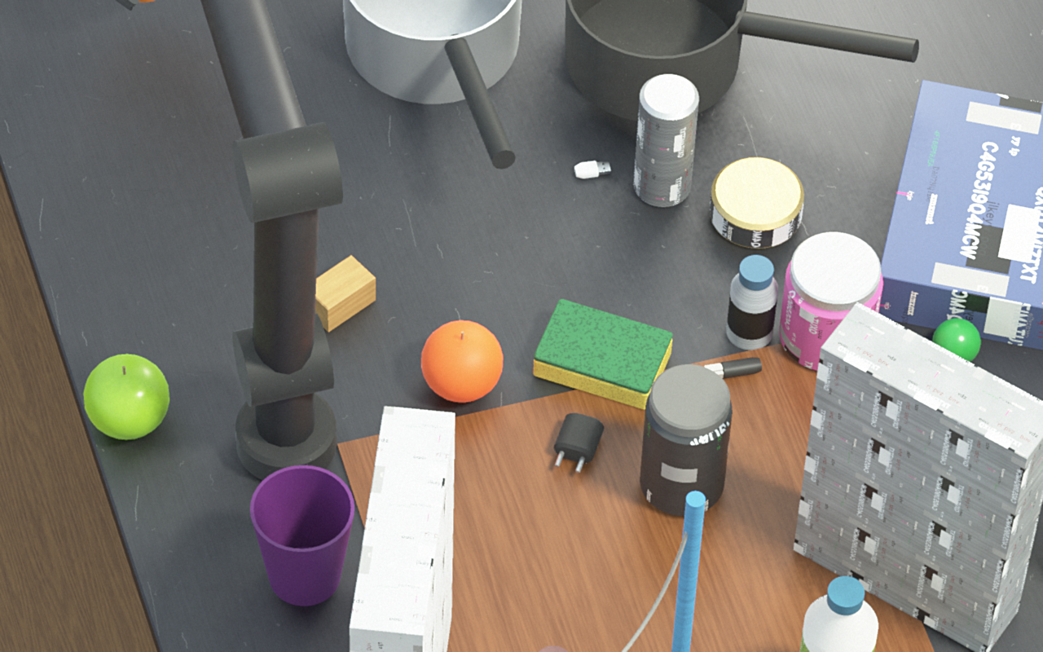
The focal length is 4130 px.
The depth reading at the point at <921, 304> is 3.71m.
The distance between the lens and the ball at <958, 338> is 3.68m.
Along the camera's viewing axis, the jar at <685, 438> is 3.51m out.
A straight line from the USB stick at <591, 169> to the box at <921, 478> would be 0.57m long.
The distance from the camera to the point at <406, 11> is 3.94m.
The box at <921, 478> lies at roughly 3.39m from the camera.
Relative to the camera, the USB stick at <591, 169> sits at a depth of 3.82m.
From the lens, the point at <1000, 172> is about 3.76m away.
